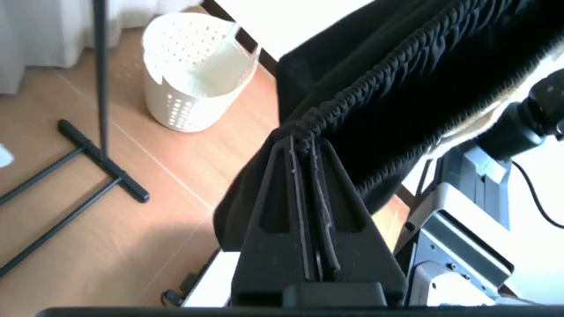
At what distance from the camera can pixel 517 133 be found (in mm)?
462

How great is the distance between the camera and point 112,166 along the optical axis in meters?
0.997

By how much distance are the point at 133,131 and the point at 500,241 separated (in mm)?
1152

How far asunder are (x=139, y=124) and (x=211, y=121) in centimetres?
27.8

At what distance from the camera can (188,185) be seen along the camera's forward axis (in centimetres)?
112.4

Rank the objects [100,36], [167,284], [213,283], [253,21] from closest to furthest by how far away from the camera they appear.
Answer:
[100,36]
[213,283]
[167,284]
[253,21]

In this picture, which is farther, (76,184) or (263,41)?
(263,41)

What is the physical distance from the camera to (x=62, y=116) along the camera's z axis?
1025mm

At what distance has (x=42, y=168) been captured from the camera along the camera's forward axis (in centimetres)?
92.8

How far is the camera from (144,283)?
0.919m

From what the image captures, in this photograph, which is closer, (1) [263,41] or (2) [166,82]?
(2) [166,82]

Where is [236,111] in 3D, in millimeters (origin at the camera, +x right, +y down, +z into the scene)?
(-205, -217, 1392)

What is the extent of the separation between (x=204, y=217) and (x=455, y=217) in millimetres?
887

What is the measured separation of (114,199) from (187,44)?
67.4 cm

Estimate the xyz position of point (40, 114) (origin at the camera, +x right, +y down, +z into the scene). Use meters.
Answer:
(-0.829, -0.143, 0.995)

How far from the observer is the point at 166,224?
3.359 feet

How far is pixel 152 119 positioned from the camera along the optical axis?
1.174 m

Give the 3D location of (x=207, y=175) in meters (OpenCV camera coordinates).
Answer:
(-0.293, 0.078, 1.181)

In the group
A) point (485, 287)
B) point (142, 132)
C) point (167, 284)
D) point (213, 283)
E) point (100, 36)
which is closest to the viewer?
point (485, 287)

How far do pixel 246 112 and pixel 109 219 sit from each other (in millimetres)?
750

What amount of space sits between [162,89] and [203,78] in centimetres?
41.0

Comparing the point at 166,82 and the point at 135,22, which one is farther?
the point at 135,22

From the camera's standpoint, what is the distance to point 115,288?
0.879 metres
